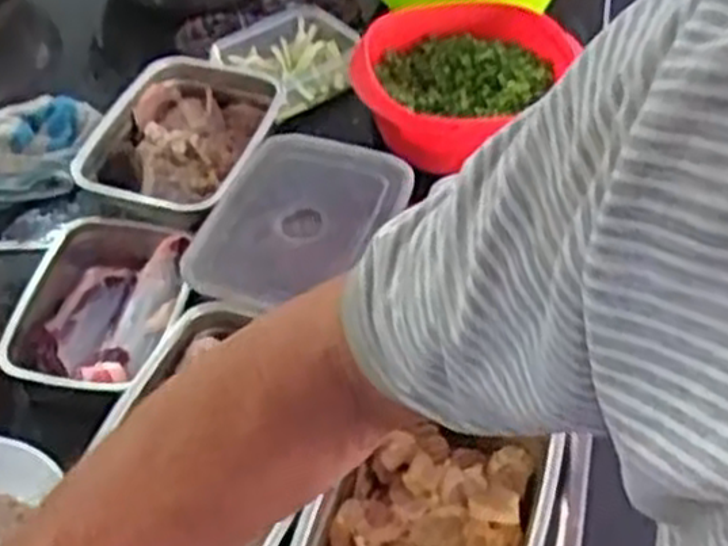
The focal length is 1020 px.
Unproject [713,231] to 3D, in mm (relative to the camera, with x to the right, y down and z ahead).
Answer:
(88, -11, 263)

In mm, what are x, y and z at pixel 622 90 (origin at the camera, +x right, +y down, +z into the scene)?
(72, -51, 287)

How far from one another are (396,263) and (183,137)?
565mm

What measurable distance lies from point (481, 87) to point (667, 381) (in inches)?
30.94

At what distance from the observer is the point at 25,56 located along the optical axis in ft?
4.335

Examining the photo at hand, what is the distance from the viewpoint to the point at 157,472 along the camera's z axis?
440 mm

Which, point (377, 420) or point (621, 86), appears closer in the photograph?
point (621, 86)

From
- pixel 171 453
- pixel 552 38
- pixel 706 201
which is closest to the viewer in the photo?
pixel 706 201

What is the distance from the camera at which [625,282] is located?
0.286 m

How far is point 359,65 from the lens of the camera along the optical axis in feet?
3.350

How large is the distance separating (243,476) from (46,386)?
15.05 inches

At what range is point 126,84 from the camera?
3.252 ft

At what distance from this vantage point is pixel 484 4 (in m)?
1.097

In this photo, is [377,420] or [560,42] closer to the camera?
[377,420]

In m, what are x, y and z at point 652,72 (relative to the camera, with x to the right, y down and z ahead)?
(0.078, -0.054, 0.278)

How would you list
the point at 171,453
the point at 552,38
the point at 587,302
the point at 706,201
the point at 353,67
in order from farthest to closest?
1. the point at 552,38
2. the point at 353,67
3. the point at 171,453
4. the point at 587,302
5. the point at 706,201

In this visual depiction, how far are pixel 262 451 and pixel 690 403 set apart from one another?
219 mm

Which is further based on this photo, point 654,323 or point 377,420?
point 377,420

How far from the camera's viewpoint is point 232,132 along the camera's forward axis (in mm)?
1001

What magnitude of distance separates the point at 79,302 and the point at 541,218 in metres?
0.636

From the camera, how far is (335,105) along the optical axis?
1115 mm

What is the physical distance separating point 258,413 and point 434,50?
28.16 inches

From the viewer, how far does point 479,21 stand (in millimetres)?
1102
